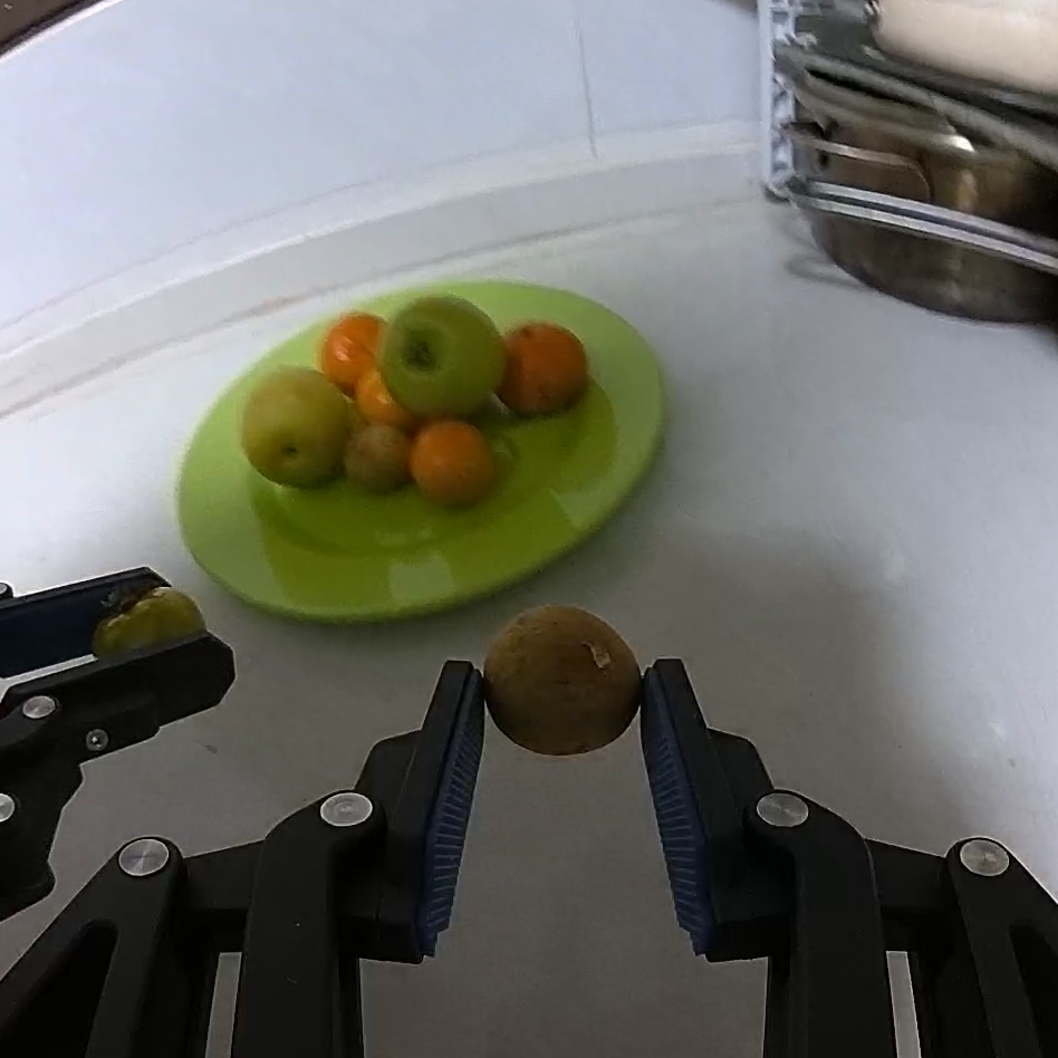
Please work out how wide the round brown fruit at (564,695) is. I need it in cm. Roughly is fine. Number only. 3
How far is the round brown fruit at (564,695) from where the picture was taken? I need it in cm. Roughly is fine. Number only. 11
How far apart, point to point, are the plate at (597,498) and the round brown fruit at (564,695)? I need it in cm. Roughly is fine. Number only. 13
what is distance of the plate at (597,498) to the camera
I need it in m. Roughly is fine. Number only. 0.24
